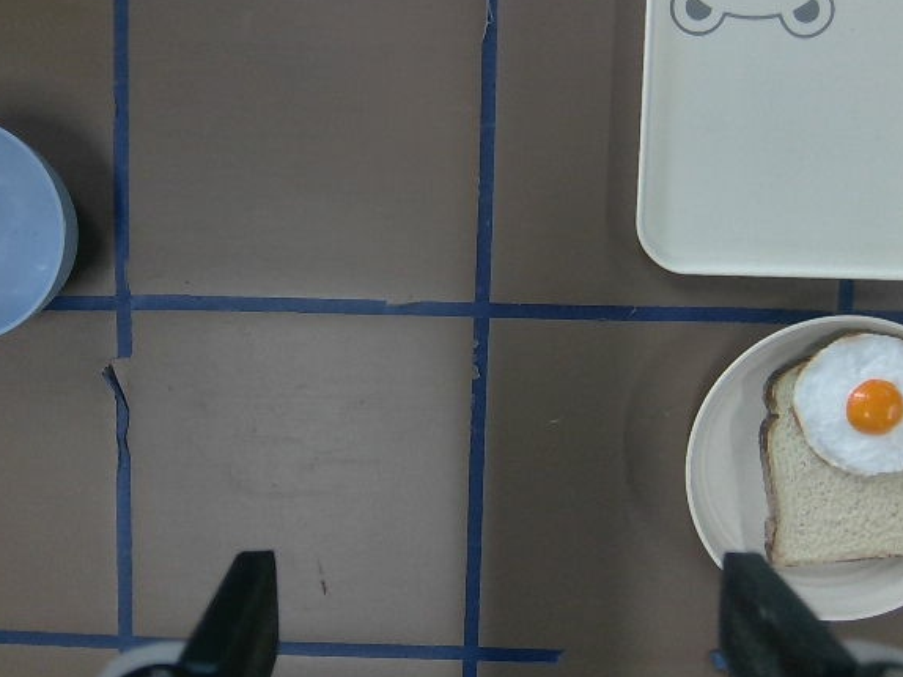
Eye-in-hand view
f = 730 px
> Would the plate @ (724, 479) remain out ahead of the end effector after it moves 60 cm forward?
Nope.
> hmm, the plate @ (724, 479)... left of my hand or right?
right
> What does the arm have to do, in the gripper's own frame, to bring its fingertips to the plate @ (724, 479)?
Right: 17.6 cm, down: 9.2 cm, forward: 31.8 cm.
